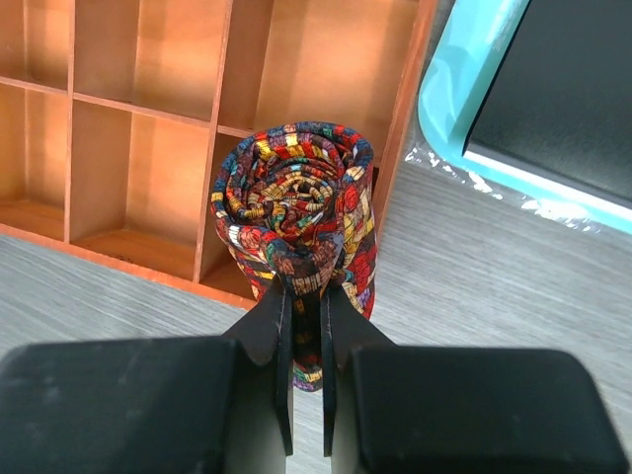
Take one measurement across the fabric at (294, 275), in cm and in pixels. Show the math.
Real size ≈ 10.0 cm
Opposite edges: (290, 125), (298, 387)
Size in pixels = √((298 - 290)² + (387 - 125)²) = 262 px
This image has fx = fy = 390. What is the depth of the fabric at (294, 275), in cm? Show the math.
Depth = focal length · real size / size in pixels = 390 · 10.0 / 262 = 14.9 cm
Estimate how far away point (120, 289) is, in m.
0.278
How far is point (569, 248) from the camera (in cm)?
20.2
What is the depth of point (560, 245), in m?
0.203
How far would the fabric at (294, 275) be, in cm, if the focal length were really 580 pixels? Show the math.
Depth = focal length · real size / size in pixels = 580 · 10.0 / 262 = 22.1 cm
